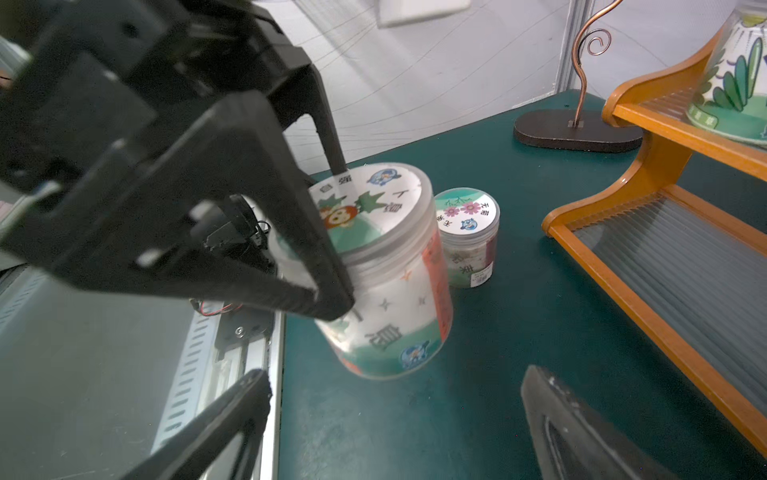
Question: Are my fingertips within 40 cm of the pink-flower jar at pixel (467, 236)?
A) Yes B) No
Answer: A

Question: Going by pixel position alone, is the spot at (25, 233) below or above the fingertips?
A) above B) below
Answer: A

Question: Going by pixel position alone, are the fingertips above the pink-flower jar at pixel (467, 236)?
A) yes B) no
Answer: B

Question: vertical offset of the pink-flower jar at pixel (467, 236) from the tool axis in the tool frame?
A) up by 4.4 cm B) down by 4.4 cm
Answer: B

